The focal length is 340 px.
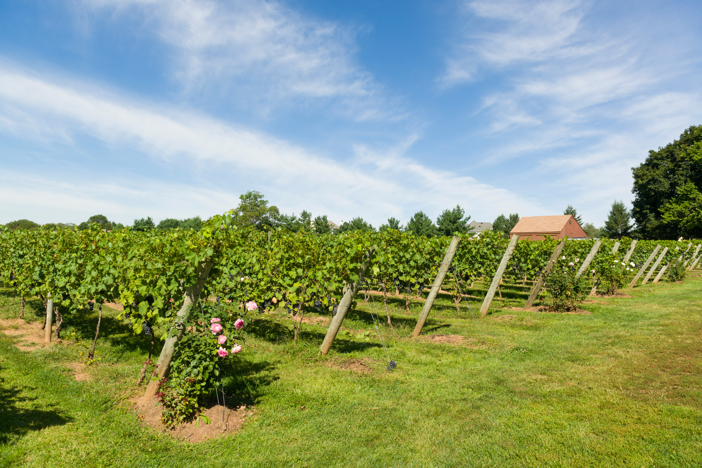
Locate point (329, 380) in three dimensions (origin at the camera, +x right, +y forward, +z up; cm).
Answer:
(-30, 471, -202)

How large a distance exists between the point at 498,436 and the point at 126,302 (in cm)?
460

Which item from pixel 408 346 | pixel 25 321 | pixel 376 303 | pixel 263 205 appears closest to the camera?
pixel 408 346

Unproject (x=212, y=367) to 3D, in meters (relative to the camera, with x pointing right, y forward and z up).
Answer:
(-1.38, 3.41, -1.34)

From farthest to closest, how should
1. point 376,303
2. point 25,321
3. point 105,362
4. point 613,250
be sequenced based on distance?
point 613,250, point 376,303, point 25,321, point 105,362

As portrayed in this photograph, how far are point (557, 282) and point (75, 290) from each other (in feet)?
36.9

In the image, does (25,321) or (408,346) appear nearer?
(408,346)

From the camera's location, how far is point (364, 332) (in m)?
7.16

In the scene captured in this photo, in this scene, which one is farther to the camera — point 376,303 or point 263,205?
point 263,205

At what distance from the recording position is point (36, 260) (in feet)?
21.9

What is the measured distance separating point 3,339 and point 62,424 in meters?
4.53

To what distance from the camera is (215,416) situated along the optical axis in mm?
3514

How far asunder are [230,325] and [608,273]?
1390 cm

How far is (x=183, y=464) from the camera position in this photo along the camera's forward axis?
2.90 meters

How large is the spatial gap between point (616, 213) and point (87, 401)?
66.8 metres

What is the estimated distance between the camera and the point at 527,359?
5.61 metres

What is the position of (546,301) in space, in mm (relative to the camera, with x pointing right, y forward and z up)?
(6623, 11516, -2286)

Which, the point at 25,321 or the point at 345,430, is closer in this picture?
the point at 345,430

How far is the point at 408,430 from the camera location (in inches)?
133

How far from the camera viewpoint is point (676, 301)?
10680mm

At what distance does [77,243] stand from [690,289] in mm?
20204

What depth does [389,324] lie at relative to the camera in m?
7.94

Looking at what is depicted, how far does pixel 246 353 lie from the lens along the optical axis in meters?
5.73
